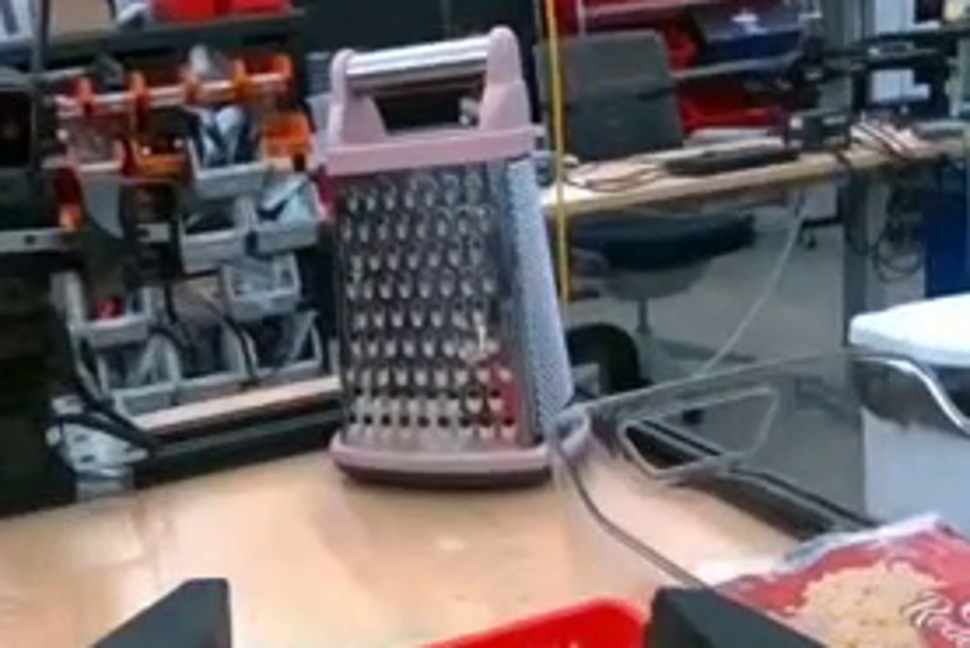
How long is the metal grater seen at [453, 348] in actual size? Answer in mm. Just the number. 252
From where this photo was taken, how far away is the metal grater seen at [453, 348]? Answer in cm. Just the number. 66.3
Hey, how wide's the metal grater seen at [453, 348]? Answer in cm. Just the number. 12.0
